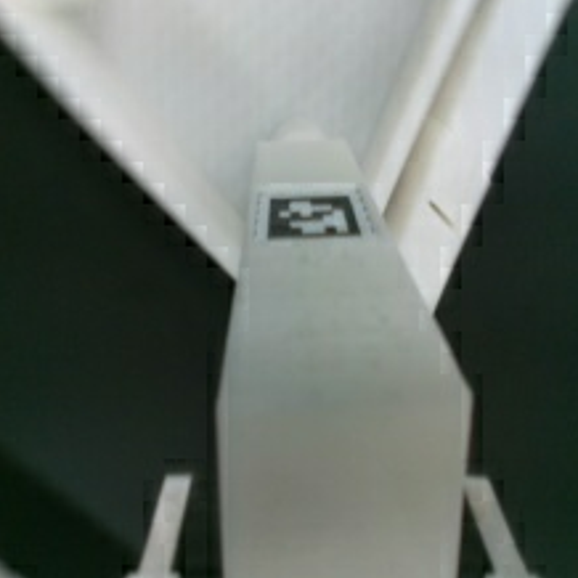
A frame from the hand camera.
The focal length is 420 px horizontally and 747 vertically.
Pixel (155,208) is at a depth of 17.9 centimetres.
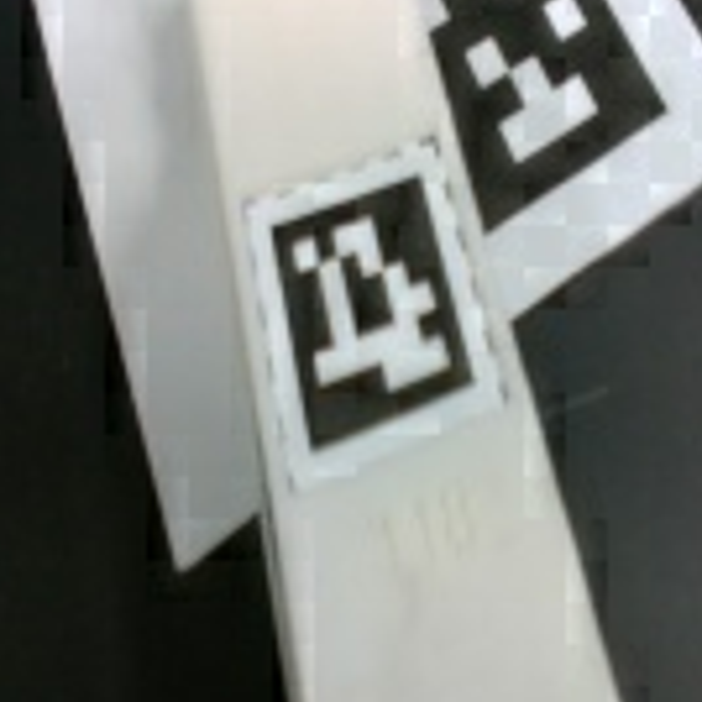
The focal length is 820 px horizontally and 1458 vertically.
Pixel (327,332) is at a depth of 9.7 centimetres.
